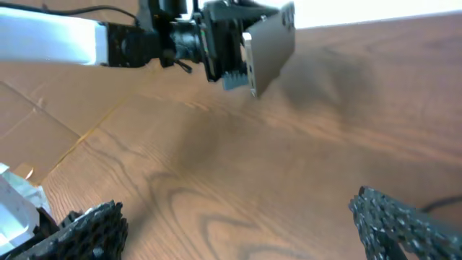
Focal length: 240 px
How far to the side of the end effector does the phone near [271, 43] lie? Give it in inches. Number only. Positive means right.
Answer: 1.9
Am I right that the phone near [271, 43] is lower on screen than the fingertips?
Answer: no
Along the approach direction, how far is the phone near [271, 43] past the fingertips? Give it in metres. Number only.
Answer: 0.219
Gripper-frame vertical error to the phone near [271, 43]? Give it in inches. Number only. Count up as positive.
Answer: 1.9
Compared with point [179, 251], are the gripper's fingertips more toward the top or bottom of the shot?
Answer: top
